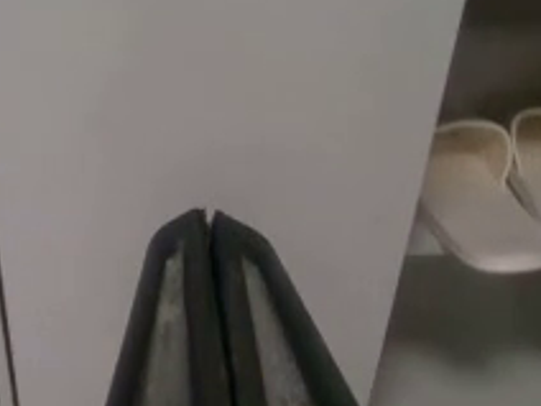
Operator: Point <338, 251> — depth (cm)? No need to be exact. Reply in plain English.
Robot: That's 54 cm.
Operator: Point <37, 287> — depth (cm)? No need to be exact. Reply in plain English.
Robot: That's 50 cm.
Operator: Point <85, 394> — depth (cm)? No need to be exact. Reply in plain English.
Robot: That's 56 cm.
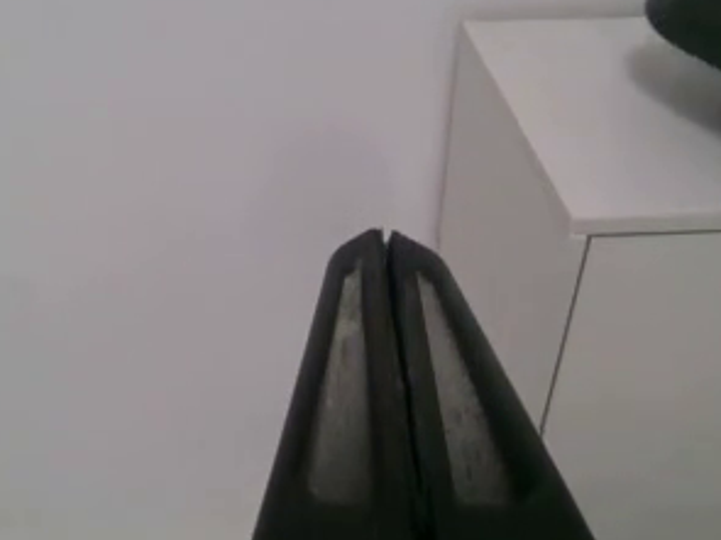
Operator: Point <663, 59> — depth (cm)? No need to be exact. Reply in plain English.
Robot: That's 58 cm.
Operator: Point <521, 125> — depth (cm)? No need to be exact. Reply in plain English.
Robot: That's 49 cm.
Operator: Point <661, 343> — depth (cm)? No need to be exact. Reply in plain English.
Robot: That's 46 cm.
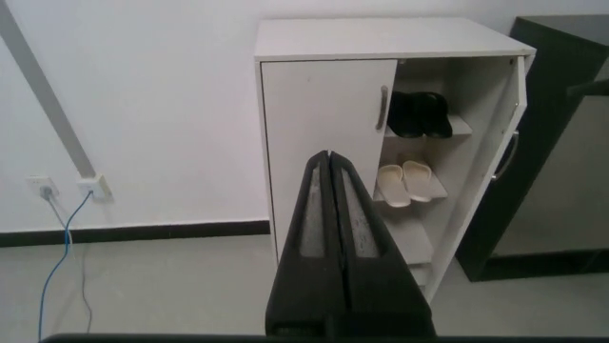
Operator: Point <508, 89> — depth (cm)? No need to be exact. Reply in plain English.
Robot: That's 66 cm.
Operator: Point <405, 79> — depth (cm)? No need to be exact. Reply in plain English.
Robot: That's 93 cm.
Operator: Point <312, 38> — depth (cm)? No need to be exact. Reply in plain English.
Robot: That's 64 cm.
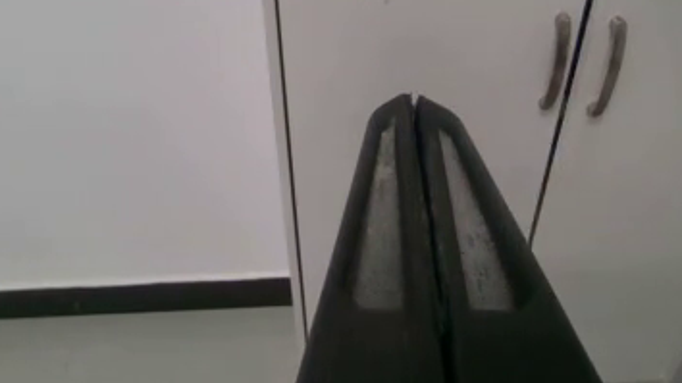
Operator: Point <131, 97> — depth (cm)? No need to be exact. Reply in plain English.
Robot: That's 90 cm.
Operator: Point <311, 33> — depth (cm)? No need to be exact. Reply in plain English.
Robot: That's 51 cm.
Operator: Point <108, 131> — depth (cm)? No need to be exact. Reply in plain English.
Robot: That's 94 cm.
